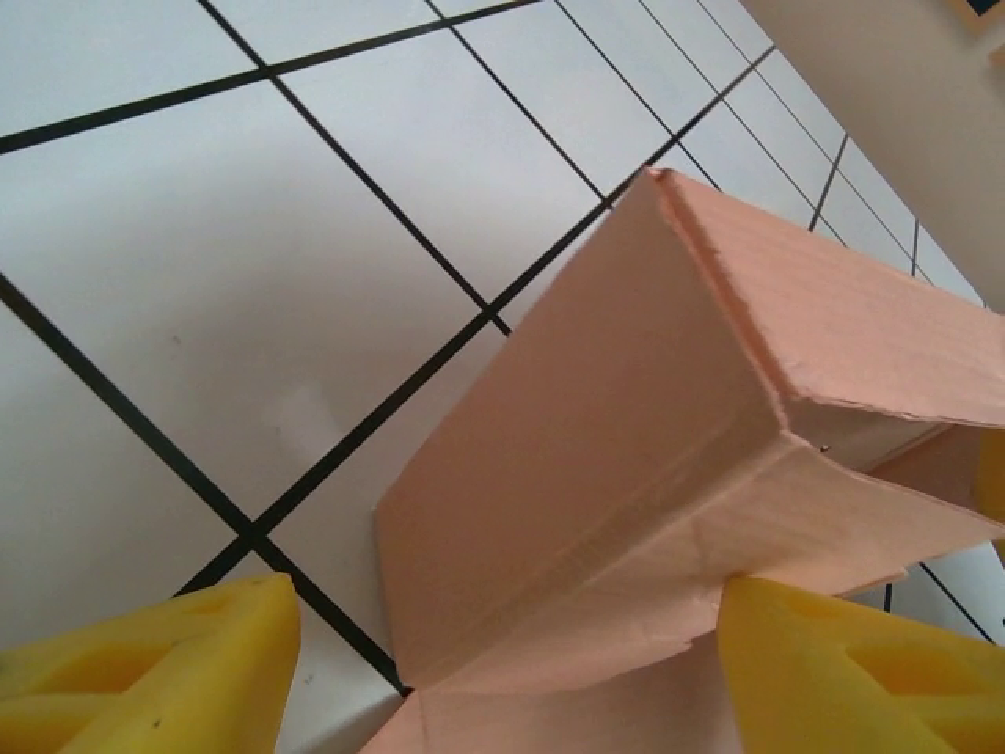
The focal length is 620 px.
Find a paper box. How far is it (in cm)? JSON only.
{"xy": [713, 407], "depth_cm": 7.0}
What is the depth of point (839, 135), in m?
0.525
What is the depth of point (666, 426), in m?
0.075
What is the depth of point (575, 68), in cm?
30.4
